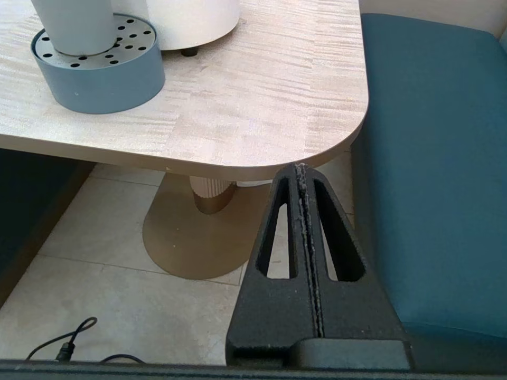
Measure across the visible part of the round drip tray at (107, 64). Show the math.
Actual size ≈ 12.0 cm
Edge pixels: (45, 78), (160, 53)
Size in pixels = √((160 − 45)² + (78 − 53)²) = 118 px
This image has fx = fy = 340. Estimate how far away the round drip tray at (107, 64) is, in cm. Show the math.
Distance = focal length × actual size ÷ size in pixels = 340 × 12.0 ÷ 118 = 34.6 cm
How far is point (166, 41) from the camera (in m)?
0.423
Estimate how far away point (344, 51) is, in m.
0.515
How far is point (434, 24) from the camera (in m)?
1.097
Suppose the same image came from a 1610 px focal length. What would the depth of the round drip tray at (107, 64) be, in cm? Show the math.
Distance = focal length × actual size ÷ size in pixels = 1610 × 12.0 ÷ 118 = 163.7 cm
